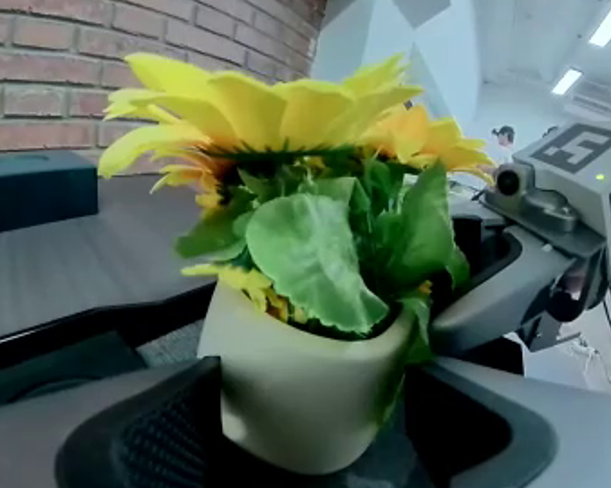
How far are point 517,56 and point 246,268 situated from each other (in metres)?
5.493

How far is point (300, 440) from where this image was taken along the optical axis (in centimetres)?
8.5

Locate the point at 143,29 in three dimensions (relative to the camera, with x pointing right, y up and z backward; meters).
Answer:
(-0.324, 0.419, -0.405)

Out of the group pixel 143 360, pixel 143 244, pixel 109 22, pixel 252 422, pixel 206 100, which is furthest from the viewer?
pixel 109 22

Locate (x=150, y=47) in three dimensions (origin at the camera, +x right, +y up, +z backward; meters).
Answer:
(-0.318, 0.395, -0.437)

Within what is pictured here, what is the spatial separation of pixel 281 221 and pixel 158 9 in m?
0.638

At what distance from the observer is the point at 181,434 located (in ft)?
0.211

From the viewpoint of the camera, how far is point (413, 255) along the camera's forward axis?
0.088 meters

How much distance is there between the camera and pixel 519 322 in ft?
0.381

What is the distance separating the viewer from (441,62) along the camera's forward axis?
5.283ft

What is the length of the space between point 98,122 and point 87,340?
1.641 feet

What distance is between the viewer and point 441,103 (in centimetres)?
213.4

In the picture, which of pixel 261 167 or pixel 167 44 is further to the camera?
pixel 167 44

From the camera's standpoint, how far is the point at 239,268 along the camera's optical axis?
0.082 metres

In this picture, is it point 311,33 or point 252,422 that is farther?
point 311,33

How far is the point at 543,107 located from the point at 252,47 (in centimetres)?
579.8

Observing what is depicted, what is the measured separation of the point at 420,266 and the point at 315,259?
3.8cm

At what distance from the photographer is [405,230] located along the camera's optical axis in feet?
0.289

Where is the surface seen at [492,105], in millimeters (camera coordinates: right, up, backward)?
(3504, 2568, -4136)

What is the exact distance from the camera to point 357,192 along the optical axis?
0.287 feet

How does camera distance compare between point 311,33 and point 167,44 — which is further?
point 311,33

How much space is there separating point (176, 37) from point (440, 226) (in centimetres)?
66.1

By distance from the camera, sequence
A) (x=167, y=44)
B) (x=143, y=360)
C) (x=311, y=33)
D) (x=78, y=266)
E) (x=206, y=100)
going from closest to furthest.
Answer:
(x=206, y=100)
(x=143, y=360)
(x=78, y=266)
(x=167, y=44)
(x=311, y=33)
